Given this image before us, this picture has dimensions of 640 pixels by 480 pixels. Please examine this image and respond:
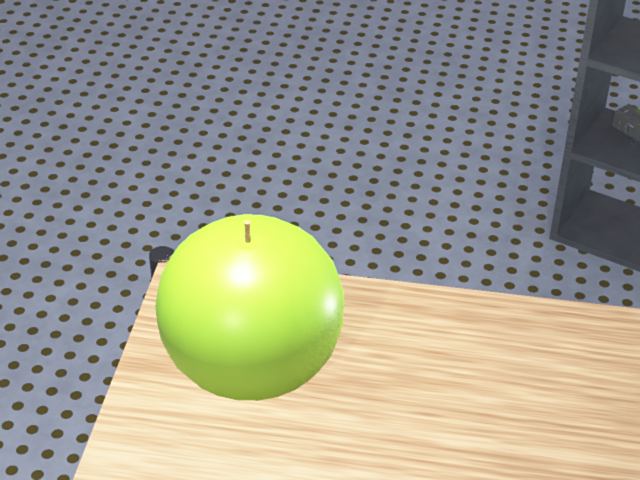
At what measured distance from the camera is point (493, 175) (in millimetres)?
2789

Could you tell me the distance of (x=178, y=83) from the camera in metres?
3.064

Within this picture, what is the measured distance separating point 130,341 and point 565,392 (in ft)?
0.650

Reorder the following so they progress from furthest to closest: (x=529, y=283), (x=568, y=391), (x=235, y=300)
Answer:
(x=529, y=283) → (x=568, y=391) → (x=235, y=300)

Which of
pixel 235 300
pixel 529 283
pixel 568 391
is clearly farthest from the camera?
pixel 529 283

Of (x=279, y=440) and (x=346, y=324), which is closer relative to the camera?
(x=279, y=440)

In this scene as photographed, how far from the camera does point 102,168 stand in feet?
9.173

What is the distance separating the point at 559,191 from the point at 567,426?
205.0cm

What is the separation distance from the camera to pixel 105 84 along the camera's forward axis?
10.031ft

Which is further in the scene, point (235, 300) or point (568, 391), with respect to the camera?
point (568, 391)

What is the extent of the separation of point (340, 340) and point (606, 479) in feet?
0.442

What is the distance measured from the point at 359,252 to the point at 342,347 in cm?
201.9

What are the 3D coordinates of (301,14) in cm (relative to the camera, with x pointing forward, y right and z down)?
(332.5, -5.0, -60.9)

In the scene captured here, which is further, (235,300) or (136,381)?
(136,381)

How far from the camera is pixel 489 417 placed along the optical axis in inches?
21.00

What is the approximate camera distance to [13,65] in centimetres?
312.0

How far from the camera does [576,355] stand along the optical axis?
562 mm

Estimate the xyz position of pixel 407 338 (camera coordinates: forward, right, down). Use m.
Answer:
(0.570, 0.040, 0.046)

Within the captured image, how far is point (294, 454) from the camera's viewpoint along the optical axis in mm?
517

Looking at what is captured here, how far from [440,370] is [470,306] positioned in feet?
0.149

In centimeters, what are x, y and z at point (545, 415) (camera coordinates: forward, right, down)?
(53.5, 9.8, 7.6)

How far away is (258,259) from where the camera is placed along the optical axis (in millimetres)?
500

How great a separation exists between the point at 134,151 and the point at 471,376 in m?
2.363
